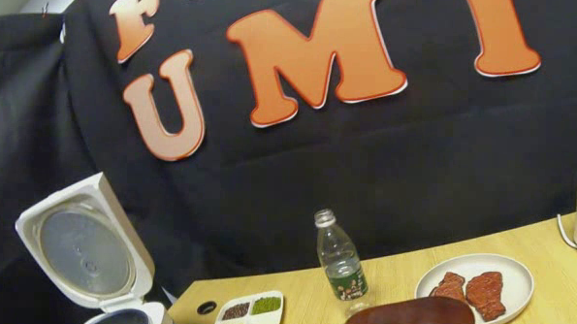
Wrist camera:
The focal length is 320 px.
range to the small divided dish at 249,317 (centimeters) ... 56.1
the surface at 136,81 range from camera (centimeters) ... 85.2
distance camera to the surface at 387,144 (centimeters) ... 64.8
